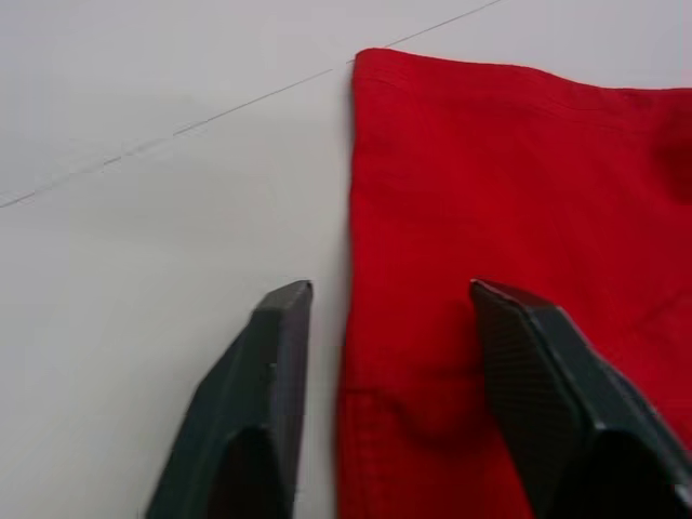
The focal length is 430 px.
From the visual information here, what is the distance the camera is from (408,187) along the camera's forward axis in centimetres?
11.8

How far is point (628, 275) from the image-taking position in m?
0.109

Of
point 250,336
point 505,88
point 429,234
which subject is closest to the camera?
point 250,336

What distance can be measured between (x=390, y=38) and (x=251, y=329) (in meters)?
0.134

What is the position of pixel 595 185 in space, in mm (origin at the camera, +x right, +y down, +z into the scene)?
(72, -21, 122)

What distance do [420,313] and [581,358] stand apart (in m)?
0.037

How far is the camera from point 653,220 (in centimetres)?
11.9

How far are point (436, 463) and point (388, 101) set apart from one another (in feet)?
0.348

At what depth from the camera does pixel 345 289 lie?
10.1 cm

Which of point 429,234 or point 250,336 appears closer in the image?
point 250,336

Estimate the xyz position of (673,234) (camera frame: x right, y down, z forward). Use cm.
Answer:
(9.1, -0.7, 11.7)

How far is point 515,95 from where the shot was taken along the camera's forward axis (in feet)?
0.469

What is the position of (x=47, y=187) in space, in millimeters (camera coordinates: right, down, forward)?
(-84, -20, 119)

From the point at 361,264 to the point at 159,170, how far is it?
6.7 cm

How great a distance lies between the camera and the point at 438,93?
0.143 m

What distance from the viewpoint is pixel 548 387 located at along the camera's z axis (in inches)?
2.41

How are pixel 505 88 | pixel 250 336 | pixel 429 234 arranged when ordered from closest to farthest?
1. pixel 250 336
2. pixel 429 234
3. pixel 505 88

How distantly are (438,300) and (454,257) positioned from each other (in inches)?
0.50

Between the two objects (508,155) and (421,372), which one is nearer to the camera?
(421,372)

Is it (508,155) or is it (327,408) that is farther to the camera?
(508,155)

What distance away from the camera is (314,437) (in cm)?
8.4

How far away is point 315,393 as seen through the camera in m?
0.089
